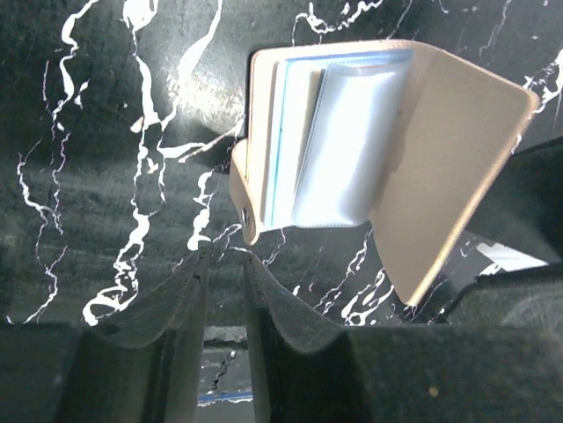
- gripper lateral delta to the card holder at (460, 121): 9.6 centimetres right
- gripper advance to level with the card holder at (460, 121): 4.6 centimetres
